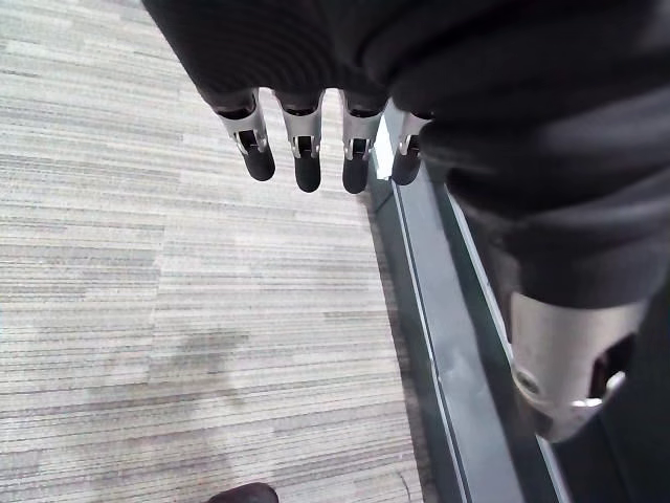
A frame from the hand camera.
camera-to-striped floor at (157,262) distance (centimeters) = 58.0
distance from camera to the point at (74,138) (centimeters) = 62.8
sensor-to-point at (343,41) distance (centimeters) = 6.3
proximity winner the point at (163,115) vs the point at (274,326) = point at (274,326)
